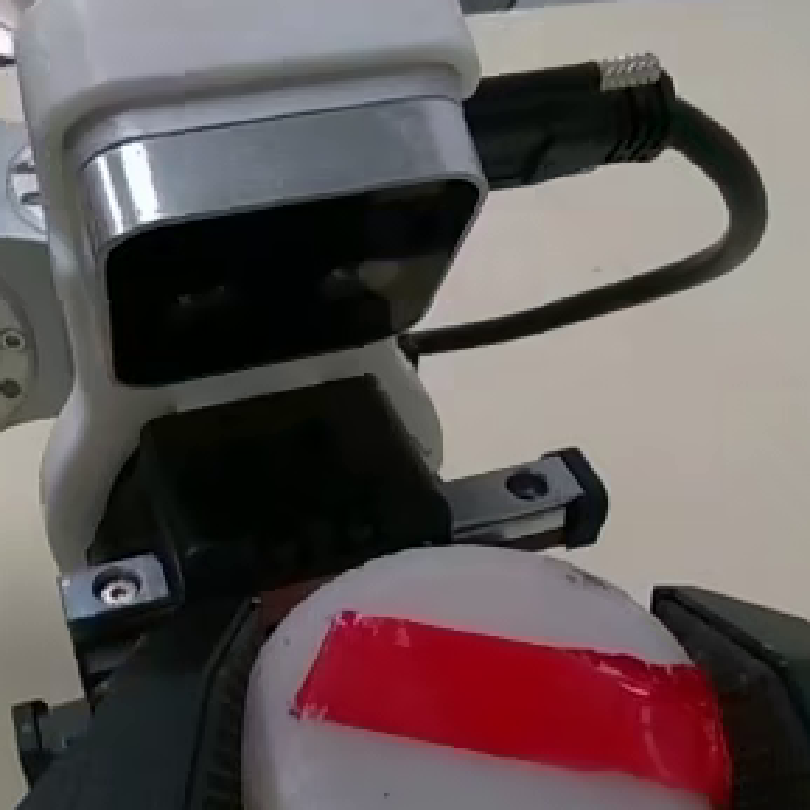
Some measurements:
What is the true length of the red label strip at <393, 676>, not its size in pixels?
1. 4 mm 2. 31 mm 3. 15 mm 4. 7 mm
2.
